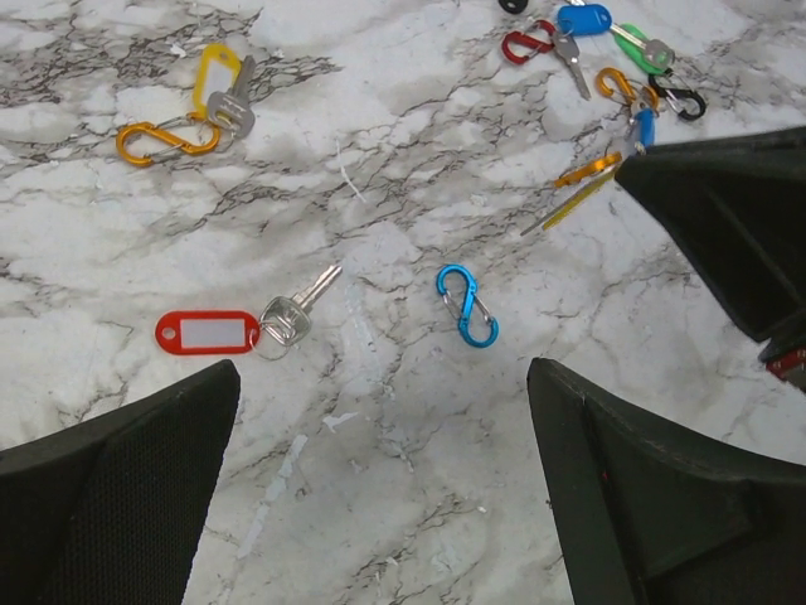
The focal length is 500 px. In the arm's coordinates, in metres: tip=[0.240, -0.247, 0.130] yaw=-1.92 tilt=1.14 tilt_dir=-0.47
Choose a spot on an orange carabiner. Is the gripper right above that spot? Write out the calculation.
Orange carabiner: pixel (158, 131)
Spot straight below the gripper: (332, 398)
Offset right in the picture ≈ -0.097 m
Offset up in the picture ≈ 0.135 m
Picture right, in the arm's axes = (cos(yaw), sin(yaw)) = (cos(-1.92), sin(-1.92)) = (-0.342, -0.940)
Picture up, in the arm's axes = (-sin(yaw), cos(yaw)) = (0.940, -0.342)
Move = offset right * picture right + offset up * picture up = -0.097 * (-0.342, -0.940) + 0.135 * (0.940, -0.342) = (0.160, 0.045) m
New position = tip + move = (0.240, -0.247) + (0.160, 0.045) = (0.400, -0.202) m
Length of the move = sqrt(0.160^2 + 0.045^2) = 0.166 m
Lined up (within 0.02 m)? 0.166 >= 0.02, so no
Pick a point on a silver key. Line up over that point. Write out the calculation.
Silver key: pixel (228, 110)
Spot straight below the gripper: (332, 398)
Offset right in the picture ≈ -0.063 m
Offset up in the picture ≈ 0.154 m
Picture right, in the arm's axes = (cos(yaw), sin(yaw)) = (cos(-1.92), sin(-1.92)) = (-0.342, -0.940)
Picture up, in the arm's axes = (-sin(yaw), cos(yaw)) = (0.940, -0.342)
Move = offset right * picture right + offset up * picture up = -0.063 * (-0.342, -0.940) + 0.154 * (0.940, -0.342) = (0.166, 0.007) m
New position = tip + move = (0.240, -0.247) + (0.166, 0.007) = (0.406, -0.240) m
Length of the move = sqrt(0.166^2 + 0.007^2) = 0.166 m
Already lined up (within 0.02 m)? 0.166 >= 0.02, so no
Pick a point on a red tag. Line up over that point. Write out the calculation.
Red tag: pixel (185, 333)
Spot straight below the gripper: (332, 398)
Offset right in the picture ≈ -0.074 m
Offset up in the picture ≈ 0.030 m
Picture right, in the arm's axes = (cos(yaw), sin(yaw)) = (cos(-1.92), sin(-1.92)) = (-0.342, -0.940)
Picture up, in the arm's axes = (-sin(yaw), cos(yaw)) = (0.940, -0.342)
Move = offset right * picture right + offset up * picture up = -0.074 * (-0.342, -0.940) + 0.030 * (0.940, -0.342) = (0.054, 0.059) m
New position = tip + move = (0.240, -0.247) + (0.054, 0.059) = (0.294, -0.188) m
Length of the move = sqrt(0.054^2 + 0.059^2) = 0.080 m
Already lined up (within 0.02 m)? 0.080 >= 0.02, so no
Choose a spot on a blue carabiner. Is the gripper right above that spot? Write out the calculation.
Blue carabiner: pixel (471, 299)
Spot straight below the gripper: (332, 398)
Offset right in the picture ≈ 0.078 m
Offset up in the picture ≈ 0.057 m
Picture right, in the arm's axes = (cos(yaw), sin(yaw)) = (cos(-1.92), sin(-1.92)) = (-0.342, -0.940)
Picture up, in the arm's axes = (-sin(yaw), cos(yaw)) = (0.940, -0.342)
Move = offset right * picture right + offset up * picture up = 0.078 * (-0.342, -0.940) + 0.057 * (0.940, -0.342) = (0.027, -0.093) m
New position = tip + move = (0.240, -0.247) + (0.027, -0.093) = (0.267, -0.340) m
Length of the move = sqrt(0.027^2 + (-0.093)^2) = 0.097 m
Lined up (within 0.02 m)? 0.097 >= 0.02, so no
